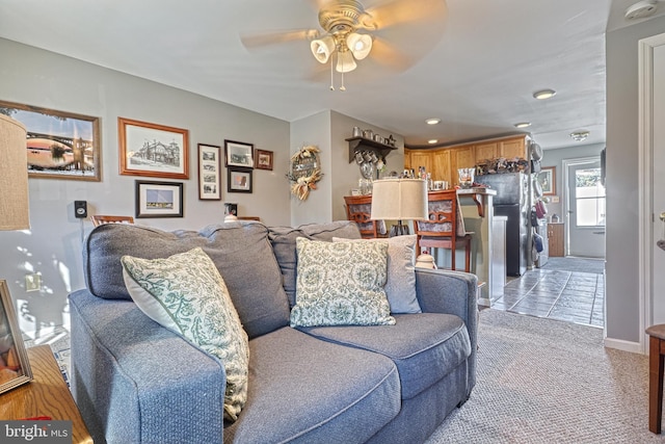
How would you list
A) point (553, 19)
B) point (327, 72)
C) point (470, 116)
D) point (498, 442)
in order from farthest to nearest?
point (470, 116) → point (327, 72) → point (553, 19) → point (498, 442)

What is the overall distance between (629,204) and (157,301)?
9.80ft

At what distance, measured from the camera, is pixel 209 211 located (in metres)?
3.63

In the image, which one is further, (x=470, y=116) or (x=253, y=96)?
(x=470, y=116)

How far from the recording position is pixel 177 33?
2.32 metres

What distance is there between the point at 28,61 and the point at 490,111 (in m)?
4.75

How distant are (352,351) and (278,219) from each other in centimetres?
328

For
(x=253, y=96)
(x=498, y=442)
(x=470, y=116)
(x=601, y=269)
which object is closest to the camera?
(x=498, y=442)

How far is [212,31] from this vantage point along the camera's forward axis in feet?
7.54

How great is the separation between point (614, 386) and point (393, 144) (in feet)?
12.4

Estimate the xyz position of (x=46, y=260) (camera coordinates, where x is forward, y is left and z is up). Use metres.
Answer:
(2.55, 2.28, -0.31)

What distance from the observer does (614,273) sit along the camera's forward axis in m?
2.36

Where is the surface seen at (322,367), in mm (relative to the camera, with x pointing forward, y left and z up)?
(1116, 34, -508)

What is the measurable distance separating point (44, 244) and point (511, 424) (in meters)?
3.39

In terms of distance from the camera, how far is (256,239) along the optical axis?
5.35 feet

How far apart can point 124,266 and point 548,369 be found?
2.41 meters

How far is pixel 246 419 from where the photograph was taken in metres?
0.85

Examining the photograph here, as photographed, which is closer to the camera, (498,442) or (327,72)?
(498,442)

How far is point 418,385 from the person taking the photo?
127 cm

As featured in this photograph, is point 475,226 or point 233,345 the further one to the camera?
point 475,226

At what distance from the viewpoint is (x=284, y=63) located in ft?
9.20

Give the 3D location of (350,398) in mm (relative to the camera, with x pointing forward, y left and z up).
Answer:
(1008, -57, -557)

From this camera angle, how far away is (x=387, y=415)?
3.71ft
